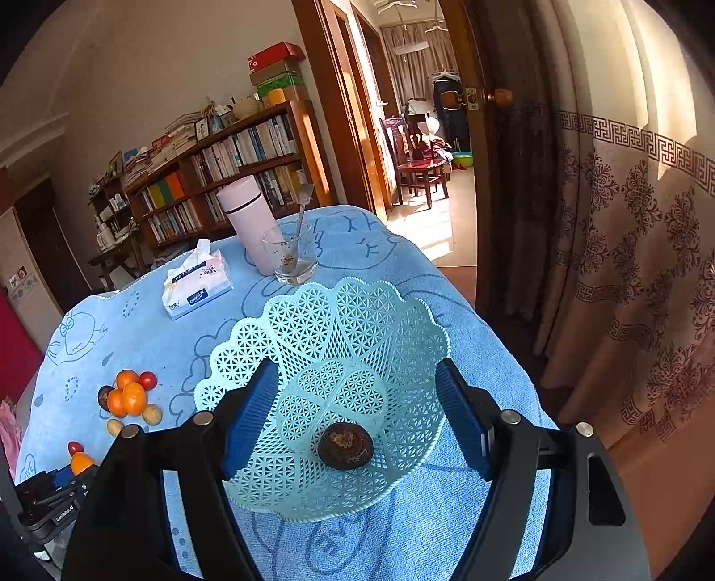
Query: what is distance of point [175, 350] to the camera
In centimetres, please. Number only.
Result: 33.5
Query: What's the z-distance of point [389, 158] from the camera (centimetres)? Number only.
Result: 254.1
Query: Judging from the image, how far is point [175, 350] from point [505, 442] (centimetres)? Number only.
Result: 41.2
Query: Is point [505, 442] at less than 10 cm from the camera? Write 1 for yes and 0 for no.
Result: 1
Query: How far is point [431, 302] from where the picture was taken (centimetres)? Number only.
Result: 26.8
Query: How far off is point [300, 258] from whoever took this picture (centimetres)? Number only.
Result: 37.9
Query: How far does the camera sit from point [334, 64] (centimetres)? Number only.
Result: 99.6
Query: Estimate the distance that separates point [286, 97] and point [300, 258]. In centimetres, please. Number only.
Result: 109.3
